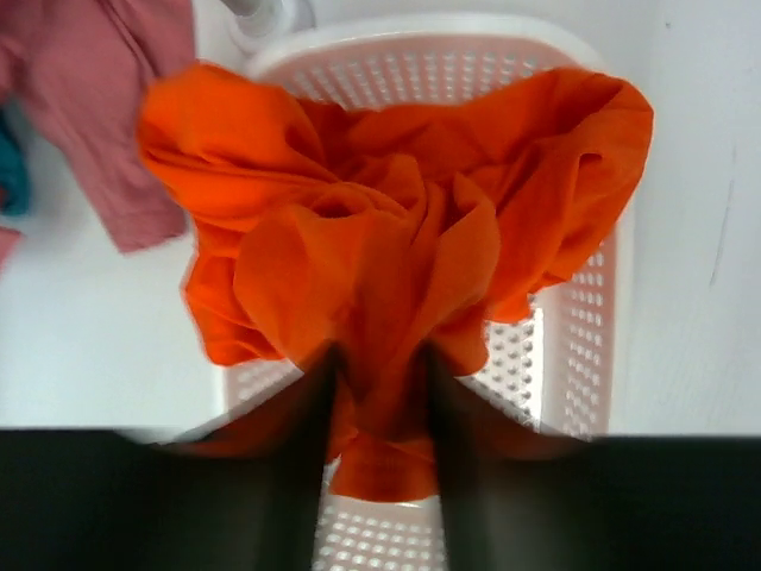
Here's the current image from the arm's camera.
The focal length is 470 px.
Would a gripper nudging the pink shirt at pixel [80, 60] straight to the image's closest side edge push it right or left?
left

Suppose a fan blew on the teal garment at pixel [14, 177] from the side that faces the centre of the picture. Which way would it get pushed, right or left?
left

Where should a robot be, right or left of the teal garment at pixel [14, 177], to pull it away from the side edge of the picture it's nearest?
right

